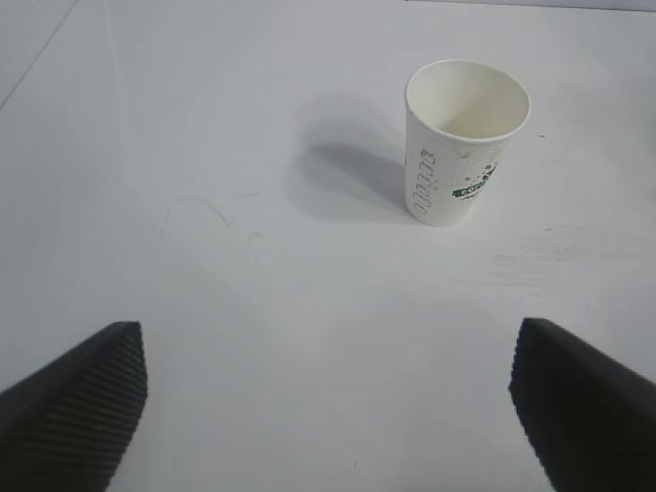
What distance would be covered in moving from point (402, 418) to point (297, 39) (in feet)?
1.428

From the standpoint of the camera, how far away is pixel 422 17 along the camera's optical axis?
2.081 ft

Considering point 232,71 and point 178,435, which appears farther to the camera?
point 232,71

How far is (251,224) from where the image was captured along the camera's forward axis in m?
0.441

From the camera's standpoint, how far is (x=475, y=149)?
333mm

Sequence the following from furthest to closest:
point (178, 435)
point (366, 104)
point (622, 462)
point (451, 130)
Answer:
point (366, 104) → point (451, 130) → point (178, 435) → point (622, 462)

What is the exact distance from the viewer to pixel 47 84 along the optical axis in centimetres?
54.5

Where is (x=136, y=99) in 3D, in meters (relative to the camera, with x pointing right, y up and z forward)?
(-0.199, 0.133, 0.535)

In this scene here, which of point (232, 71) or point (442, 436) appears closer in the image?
point (442, 436)

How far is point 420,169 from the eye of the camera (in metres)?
0.382

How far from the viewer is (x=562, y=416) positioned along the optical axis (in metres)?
0.102

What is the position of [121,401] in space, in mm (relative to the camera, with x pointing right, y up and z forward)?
(-44, -35, 110)

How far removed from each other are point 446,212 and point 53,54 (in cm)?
45.6

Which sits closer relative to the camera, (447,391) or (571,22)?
(447,391)

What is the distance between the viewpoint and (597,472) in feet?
0.299

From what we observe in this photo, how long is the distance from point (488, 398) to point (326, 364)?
111 millimetres

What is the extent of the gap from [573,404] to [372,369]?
10.82 inches

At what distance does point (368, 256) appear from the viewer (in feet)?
1.394

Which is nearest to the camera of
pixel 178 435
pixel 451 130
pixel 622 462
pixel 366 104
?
pixel 622 462

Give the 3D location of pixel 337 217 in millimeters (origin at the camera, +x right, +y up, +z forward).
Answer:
(3, 12, 449)

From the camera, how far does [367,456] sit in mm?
330

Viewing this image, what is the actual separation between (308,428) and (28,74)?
46.8 cm

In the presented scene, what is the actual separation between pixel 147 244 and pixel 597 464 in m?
0.390
